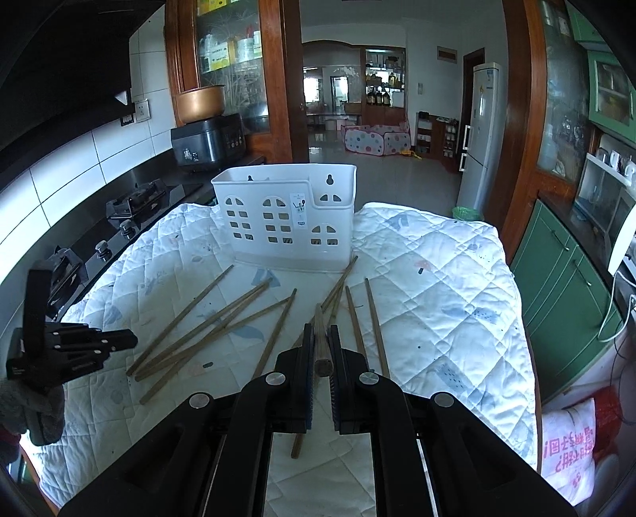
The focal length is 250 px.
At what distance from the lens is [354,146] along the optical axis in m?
3.600

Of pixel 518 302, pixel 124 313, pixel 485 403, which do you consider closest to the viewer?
pixel 485 403

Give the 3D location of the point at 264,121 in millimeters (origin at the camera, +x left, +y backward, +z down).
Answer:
(249, -1000, -719)

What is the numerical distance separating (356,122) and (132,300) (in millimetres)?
5002

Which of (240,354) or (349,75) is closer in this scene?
(240,354)

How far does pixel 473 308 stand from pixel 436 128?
420.3cm

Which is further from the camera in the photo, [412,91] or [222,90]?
[412,91]

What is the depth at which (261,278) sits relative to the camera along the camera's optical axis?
1.183ft

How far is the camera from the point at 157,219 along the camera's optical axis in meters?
0.616

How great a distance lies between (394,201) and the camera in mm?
2285

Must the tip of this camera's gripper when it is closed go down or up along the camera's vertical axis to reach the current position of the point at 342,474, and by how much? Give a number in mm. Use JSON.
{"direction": "down", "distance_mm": 143}

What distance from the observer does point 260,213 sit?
31.6cm

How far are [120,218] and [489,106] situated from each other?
223.0 centimetres

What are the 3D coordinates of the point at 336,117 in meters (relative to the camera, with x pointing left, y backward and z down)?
(-0.402, -4.278, -3.112)

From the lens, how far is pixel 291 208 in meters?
0.301

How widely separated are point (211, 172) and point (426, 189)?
2.401 meters

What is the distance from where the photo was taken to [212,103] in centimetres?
75.8

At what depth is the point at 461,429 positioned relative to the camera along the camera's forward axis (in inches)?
1.88

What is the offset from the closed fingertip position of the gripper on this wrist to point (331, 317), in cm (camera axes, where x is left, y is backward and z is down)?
(-1.7, -16.8, 2.1)

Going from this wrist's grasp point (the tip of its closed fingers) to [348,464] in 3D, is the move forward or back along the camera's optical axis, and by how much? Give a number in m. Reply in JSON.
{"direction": "forward", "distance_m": 0.037}

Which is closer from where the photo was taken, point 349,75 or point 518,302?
point 518,302

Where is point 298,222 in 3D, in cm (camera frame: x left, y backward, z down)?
(2.3, -31.3, -6.3)

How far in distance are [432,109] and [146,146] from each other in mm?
4167

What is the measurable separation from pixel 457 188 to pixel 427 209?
3.050 ft

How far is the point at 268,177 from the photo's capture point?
1.118 feet

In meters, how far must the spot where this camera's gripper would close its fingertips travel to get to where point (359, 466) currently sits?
0.147

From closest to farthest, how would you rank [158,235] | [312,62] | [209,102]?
[158,235] → [209,102] → [312,62]
